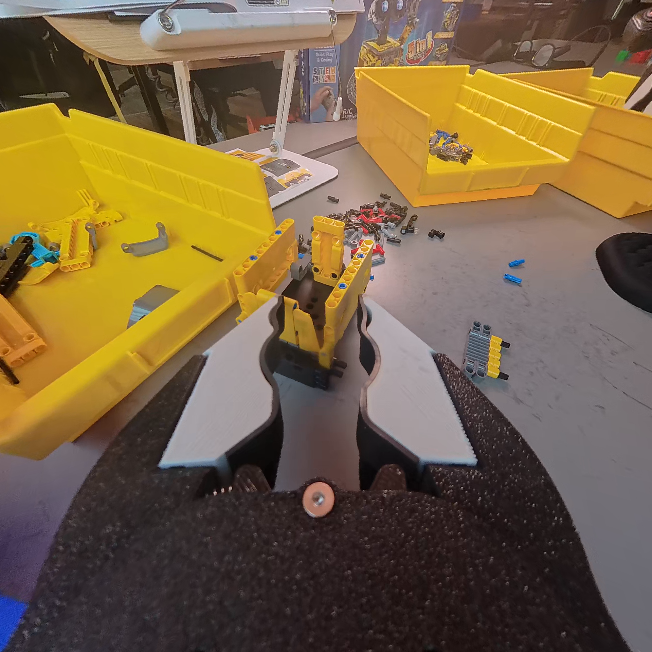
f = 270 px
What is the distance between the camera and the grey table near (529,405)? 194 millimeters
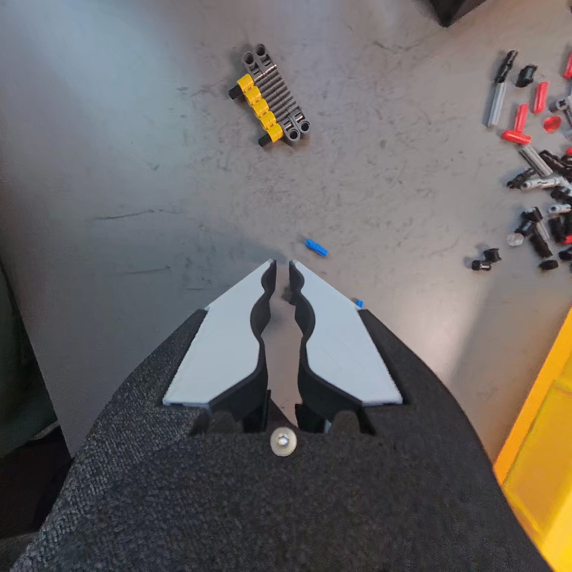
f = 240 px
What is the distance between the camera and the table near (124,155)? 151 millimeters
